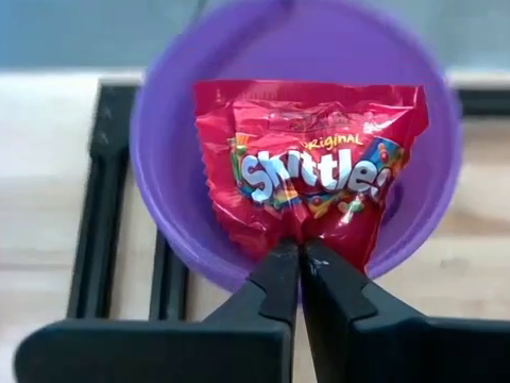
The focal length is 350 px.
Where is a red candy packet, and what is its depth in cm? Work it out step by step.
Pixel: (307, 142)
Edges: (205, 170), (395, 178)
Span in the image = √((395 − 205)² + (178 − 170)²) = 190 px
True span ≈ 6.4 cm
Distance from the camera = focal length × true span ÷ span in the image = 350 × 6.4 ÷ 190 = 11.8 cm
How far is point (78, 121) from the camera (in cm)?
28.4
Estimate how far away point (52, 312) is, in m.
0.23
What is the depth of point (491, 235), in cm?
25.3
